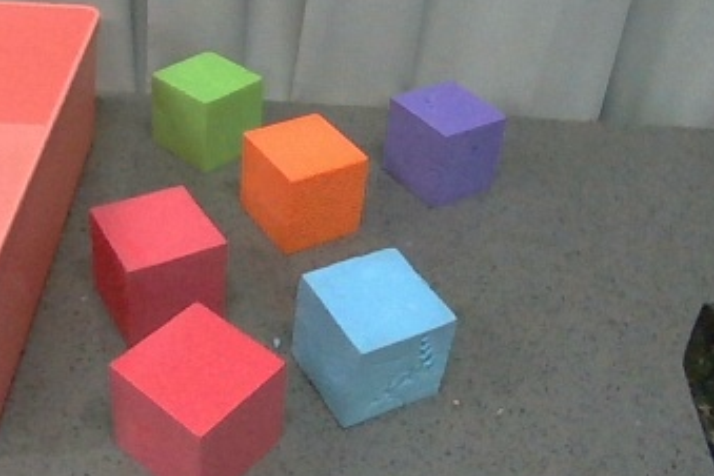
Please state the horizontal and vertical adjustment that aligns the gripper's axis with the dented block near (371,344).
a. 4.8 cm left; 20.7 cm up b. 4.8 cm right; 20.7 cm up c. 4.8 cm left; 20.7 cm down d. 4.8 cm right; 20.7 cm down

d

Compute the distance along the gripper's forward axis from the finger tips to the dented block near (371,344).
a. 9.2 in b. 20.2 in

a

